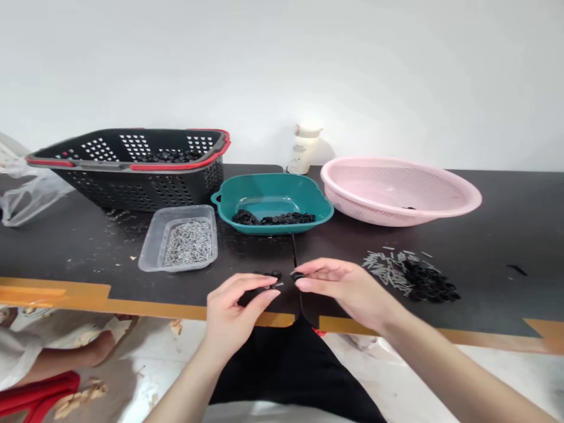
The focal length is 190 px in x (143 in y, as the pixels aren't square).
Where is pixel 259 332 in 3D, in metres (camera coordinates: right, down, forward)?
(-0.060, 0.420, 0.490)

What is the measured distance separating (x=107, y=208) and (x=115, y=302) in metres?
0.307

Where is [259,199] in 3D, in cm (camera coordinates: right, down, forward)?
(-5.7, -3.8, 46.1)

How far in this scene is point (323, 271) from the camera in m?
0.275

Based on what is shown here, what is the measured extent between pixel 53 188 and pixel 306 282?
2.213ft

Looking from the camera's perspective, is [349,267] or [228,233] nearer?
[349,267]

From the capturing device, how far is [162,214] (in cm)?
33.0

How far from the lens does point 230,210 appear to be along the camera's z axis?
0.407 meters

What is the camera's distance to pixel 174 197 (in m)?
0.355

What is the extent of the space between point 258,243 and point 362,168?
0.369m

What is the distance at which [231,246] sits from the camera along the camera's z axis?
1.176 feet

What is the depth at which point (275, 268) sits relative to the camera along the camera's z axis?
326 mm

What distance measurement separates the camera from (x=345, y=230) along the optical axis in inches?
19.28

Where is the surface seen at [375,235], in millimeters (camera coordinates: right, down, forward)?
(202, 72, 467)

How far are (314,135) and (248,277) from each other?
0.486 meters

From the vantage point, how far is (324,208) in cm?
39.1

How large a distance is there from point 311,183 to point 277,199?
95 mm

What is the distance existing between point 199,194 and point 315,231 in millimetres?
311

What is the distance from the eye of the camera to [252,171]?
0.637m
